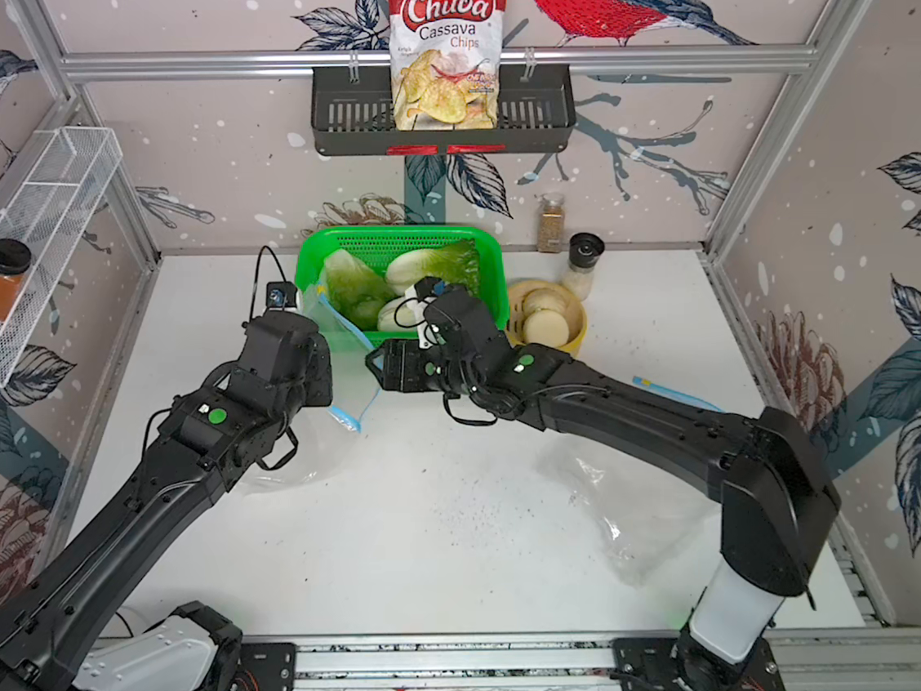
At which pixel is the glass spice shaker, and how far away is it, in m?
(551, 210), 1.204 m
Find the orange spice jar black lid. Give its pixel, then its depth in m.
(6, 260), 0.673 m
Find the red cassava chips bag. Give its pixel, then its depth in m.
(446, 10), 0.864 m
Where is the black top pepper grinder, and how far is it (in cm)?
(585, 248), 108.1 cm
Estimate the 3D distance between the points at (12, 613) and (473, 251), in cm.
85.9
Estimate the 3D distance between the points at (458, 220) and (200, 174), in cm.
51.7
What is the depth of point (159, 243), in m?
1.268
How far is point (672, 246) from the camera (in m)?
1.264
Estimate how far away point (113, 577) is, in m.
0.432
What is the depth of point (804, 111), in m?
1.003
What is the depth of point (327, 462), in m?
0.885
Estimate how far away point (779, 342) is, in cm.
108.3
